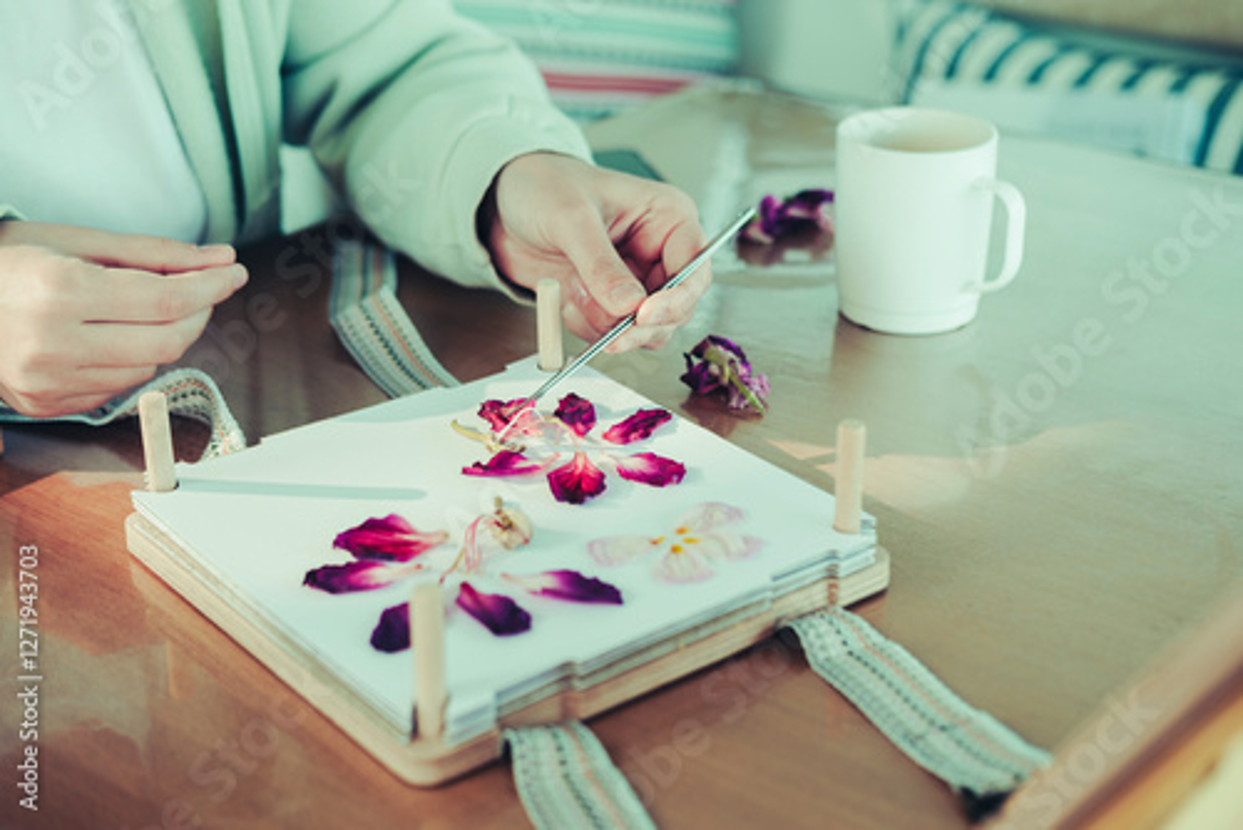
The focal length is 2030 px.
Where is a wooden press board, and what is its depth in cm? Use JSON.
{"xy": [418, 480], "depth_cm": 80.3}
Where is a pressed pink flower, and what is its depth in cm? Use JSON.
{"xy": [568, 441], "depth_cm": 83.5}
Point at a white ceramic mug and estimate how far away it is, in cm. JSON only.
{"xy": [918, 219], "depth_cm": 95.0}
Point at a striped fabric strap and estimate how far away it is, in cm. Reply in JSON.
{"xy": [916, 706], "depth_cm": 70.4}
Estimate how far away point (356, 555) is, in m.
0.751
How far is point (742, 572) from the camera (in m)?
0.734
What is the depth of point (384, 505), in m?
0.785
